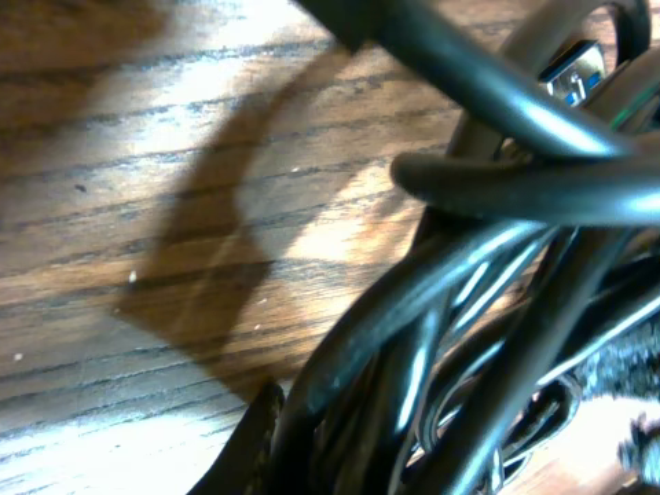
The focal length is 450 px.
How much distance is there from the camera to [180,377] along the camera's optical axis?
80mm

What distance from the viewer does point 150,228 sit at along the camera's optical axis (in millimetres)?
62

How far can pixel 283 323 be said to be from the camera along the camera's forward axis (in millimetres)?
86

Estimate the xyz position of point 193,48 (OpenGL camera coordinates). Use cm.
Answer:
(-1.7, 2.4, -5.3)

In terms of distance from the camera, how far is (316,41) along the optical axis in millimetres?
61

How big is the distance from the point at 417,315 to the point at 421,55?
32 mm

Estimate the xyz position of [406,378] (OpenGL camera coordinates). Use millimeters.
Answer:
(11, -18, -63)

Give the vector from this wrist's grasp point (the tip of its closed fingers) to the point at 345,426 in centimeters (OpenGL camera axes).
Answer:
(0.8, 0.7, 2.9)

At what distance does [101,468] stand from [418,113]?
87mm

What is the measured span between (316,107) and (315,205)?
0.016 metres

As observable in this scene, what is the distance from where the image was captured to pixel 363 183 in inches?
3.08

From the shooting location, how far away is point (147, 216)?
61mm

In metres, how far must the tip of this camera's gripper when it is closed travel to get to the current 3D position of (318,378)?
0.032

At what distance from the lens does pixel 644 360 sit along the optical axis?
137 mm

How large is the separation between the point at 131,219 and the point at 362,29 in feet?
0.135

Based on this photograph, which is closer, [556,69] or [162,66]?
[162,66]

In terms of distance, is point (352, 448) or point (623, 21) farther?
point (623, 21)

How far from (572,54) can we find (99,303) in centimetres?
9.6

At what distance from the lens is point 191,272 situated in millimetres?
70

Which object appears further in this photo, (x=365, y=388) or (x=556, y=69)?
(x=556, y=69)

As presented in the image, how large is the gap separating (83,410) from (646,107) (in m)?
0.097

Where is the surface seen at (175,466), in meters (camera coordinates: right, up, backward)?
(-0.033, -0.046, -0.092)

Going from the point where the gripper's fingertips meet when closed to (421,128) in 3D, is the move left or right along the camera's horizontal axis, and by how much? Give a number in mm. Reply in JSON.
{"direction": "right", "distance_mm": 22}

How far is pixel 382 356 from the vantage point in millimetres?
64
